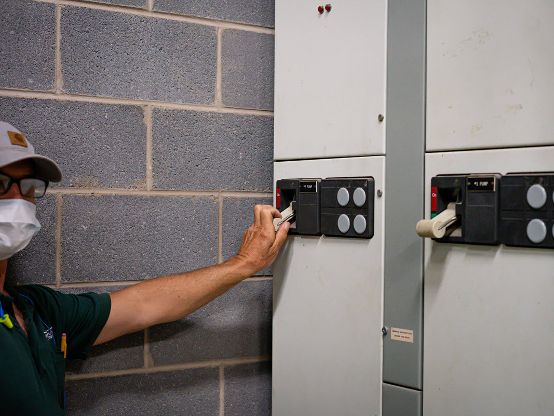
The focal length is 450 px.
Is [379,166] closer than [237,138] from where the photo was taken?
Yes

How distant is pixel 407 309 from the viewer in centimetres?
110

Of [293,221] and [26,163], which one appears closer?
[26,163]

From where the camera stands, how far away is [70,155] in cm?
138

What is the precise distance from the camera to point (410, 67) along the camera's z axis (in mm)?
1101

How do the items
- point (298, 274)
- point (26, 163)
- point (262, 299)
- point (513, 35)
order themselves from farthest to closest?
point (262, 299) > point (298, 274) > point (26, 163) > point (513, 35)

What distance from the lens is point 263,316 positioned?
161 cm

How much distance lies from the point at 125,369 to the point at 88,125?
77 cm

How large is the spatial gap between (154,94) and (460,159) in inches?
37.6

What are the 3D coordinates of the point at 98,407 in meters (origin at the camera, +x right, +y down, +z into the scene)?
(-0.55, 0.61, 1.40)

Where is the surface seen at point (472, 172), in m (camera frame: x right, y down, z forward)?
(0.43, -0.08, 1.00)

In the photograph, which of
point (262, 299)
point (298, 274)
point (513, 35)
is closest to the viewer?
point (513, 35)

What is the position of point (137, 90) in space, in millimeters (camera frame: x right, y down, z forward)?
(-441, -371, 1443)

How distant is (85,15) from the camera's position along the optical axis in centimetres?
139

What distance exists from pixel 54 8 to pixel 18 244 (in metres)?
0.73

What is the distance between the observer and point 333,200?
1252 mm

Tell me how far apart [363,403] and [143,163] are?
3.15 ft

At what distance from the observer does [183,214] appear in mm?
1499

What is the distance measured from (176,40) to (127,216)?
59 centimetres

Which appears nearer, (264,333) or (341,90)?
(341,90)

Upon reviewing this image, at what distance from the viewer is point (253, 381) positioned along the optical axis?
1.60 m

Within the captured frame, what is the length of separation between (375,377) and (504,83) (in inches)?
29.9

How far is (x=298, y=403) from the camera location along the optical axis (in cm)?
134
